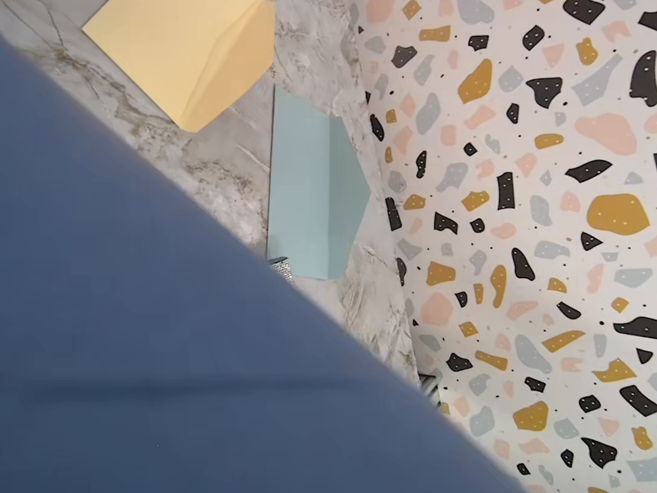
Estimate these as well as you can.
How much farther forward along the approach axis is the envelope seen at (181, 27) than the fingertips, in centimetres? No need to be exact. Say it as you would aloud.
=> thirty-nine centimetres
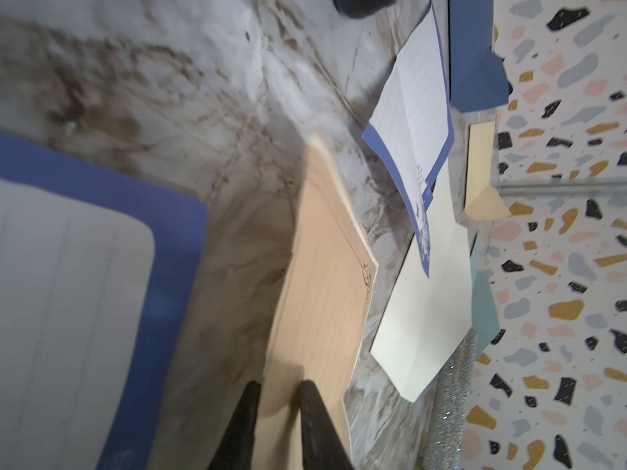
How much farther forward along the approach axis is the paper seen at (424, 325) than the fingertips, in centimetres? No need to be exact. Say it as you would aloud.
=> seventeen centimetres
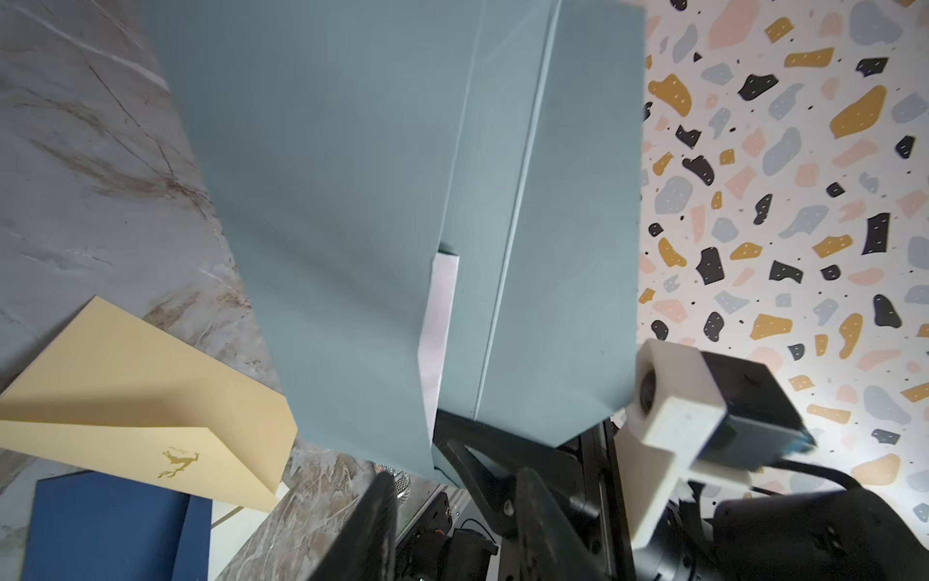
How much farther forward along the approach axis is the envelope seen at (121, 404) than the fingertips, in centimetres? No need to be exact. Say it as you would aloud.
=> fifteen centimetres
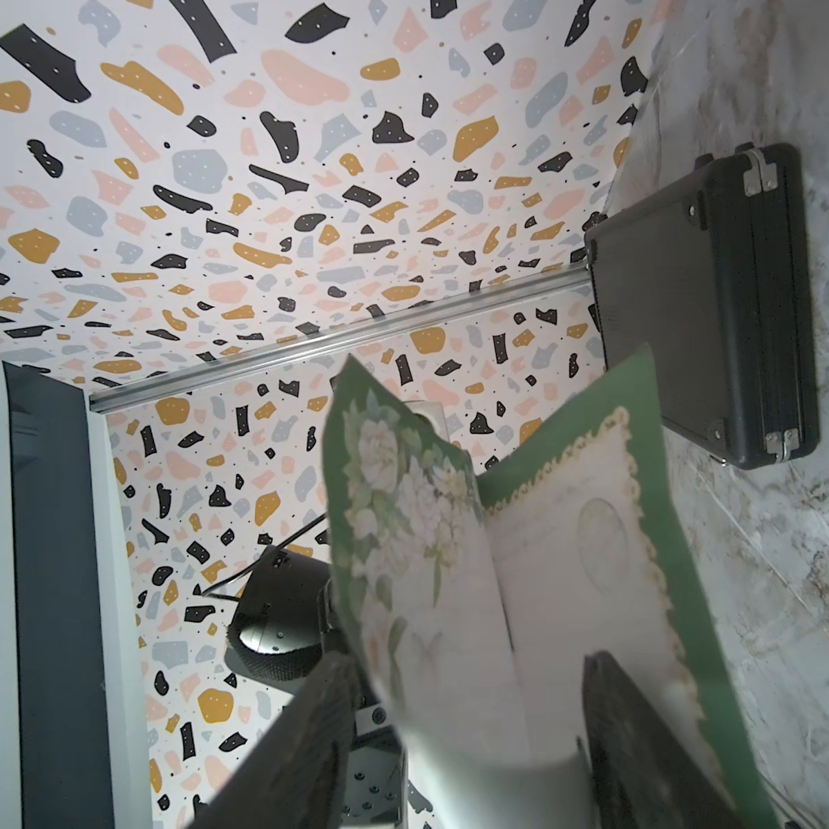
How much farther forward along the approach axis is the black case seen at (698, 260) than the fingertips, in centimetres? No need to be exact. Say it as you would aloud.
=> twenty-nine centimetres
